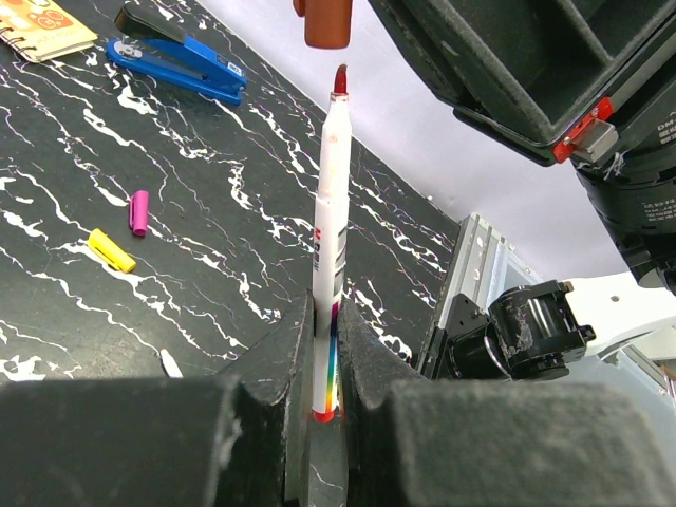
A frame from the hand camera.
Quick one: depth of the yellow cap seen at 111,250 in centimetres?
33.0 centimetres
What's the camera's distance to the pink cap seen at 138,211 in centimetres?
35.9 centimetres
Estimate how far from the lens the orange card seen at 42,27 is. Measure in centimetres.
40.5 centimetres
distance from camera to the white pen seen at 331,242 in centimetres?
12.7 centimetres
